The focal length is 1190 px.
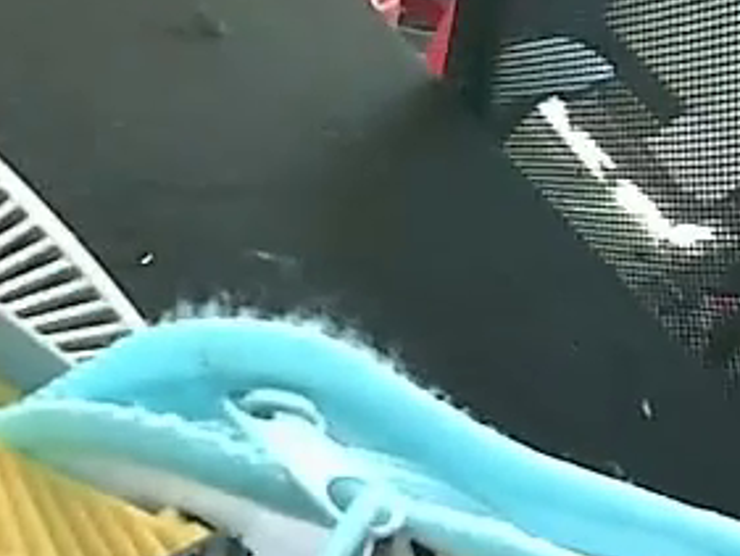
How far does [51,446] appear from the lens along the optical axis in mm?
160

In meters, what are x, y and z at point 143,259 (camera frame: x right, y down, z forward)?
(-0.090, -0.007, 0.474)

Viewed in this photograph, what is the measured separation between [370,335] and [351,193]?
9.2 cm

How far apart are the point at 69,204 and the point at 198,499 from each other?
33.9 centimetres

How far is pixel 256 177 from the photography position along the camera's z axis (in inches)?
21.21

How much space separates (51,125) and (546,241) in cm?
23.9

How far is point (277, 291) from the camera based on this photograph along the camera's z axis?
48.8 cm

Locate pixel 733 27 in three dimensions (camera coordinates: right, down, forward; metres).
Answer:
(0.174, -0.119, 0.586)

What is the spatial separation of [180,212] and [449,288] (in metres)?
0.12

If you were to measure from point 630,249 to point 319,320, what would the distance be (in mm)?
245

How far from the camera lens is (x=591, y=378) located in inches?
20.51

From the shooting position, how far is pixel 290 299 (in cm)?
48.8

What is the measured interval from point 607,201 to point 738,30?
0.12 metres

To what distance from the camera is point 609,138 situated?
0.66m

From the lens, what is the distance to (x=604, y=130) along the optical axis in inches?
26.01

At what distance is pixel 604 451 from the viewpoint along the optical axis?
0.49m

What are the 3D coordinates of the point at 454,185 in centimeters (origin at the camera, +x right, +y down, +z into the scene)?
(4.2, -4.5, 59.3)

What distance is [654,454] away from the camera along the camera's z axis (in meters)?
0.50
